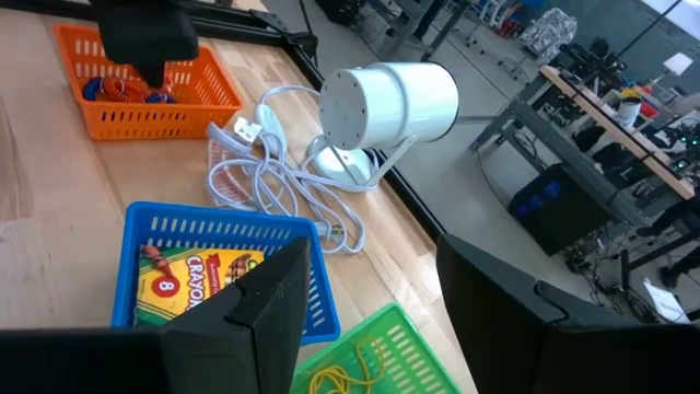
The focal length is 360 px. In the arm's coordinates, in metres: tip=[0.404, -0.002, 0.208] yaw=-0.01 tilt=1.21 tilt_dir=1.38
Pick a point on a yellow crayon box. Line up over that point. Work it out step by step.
Yellow crayon box: pixel (183, 273)
Going straight down, the gripper lands: below the image
Gap right in the image ≈ -0.062 m
Gap up in the image ≈ 0.085 m
Image right, in the arm's axes = (cos(yaw), sin(yaw)) = (cos(-0.01), sin(-0.01)) = (1.000, -0.010)
Image up, in the arm's axes = (-sin(yaw), cos(yaw)) = (0.010, 1.000)
Move = gap right · image right + gap up · image up = -0.062 · (1.000, -0.010) + 0.085 · (0.010, 1.000) = (-0.061, 0.086) m
New position = tip + move = (0.404, -0.002) + (-0.061, 0.086) = (0.343, 0.084) m
Length of the move = √((-0.061)² + 0.086²) = 0.105 m
Already lined up (within 0.02 m)? 0.105 ≥ 0.02, so no
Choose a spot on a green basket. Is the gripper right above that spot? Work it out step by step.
Green basket: pixel (413, 370)
Going straight down, the gripper lands: below the image
Gap right in the image ≈ 0.148 m
Gap up in the image ≈ 0.057 m
Image right, in the arm's axes = (cos(yaw), sin(yaw)) = (cos(-0.01), sin(-0.01)) = (1.000, -0.010)
Image up, in the arm's axes = (-sin(yaw), cos(yaw)) = (0.010, 1.000)
Move = gap right · image right + gap up · image up = 0.148 · (1.000, -0.010) + 0.057 · (0.010, 1.000) = (0.149, 0.056) m
New position = tip + move = (0.404, -0.002) + (0.149, 0.056) = (0.553, 0.054) m
Length of the move = √(0.149² + 0.056²) = 0.159 m
Lined up (within 0.02 m)? 0.159 ≥ 0.02, so no
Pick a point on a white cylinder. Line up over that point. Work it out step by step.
White cylinder: pixel (389, 102)
Going straight down, the gripper lands: below the image
Gap right in the image ≈ 0.075 m
Gap up in the image ≈ 0.285 m
Image right, in the arm's axes = (cos(yaw), sin(yaw)) = (cos(-0.01), sin(-0.01)) = (1.000, -0.010)
Image up, in the arm's axes = (-sin(yaw), cos(yaw)) = (0.010, 1.000)
Move = gap right · image right + gap up · image up = 0.075 · (1.000, -0.010) + 0.285 · (0.010, 1.000) = (0.078, 0.284) m
New position = tip + move = (0.404, -0.002) + (0.078, 0.284) = (0.482, 0.282) m
Length of the move = √(0.078² + 0.284²) = 0.295 m
Already lined up (within 0.02 m)? 0.295 ≥ 0.02, so no
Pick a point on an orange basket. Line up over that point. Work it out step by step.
Orange basket: pixel (117, 120)
Going straight down, the gripper lands: below the image
Gap right in the image ≈ -0.165 m
Gap up in the image ≈ 0.216 m
Image right, in the arm's axes = (cos(yaw), sin(yaw)) = (cos(-0.01), sin(-0.01)) = (1.000, -0.010)
Image up, in the arm's axes = (-sin(yaw), cos(yaw)) = (0.010, 1.000)
Move = gap right · image right + gap up · image up = -0.165 · (1.000, -0.010) + 0.216 · (0.010, 1.000) = (-0.163, 0.218) m
New position = tip + move = (0.404, -0.002) + (-0.163, 0.218) = (0.241, 0.216) m
Length of the move = √((-0.163)² + 0.218²) = 0.272 m
Already lined up (within 0.02 m)? 0.272 ≥ 0.02, so no
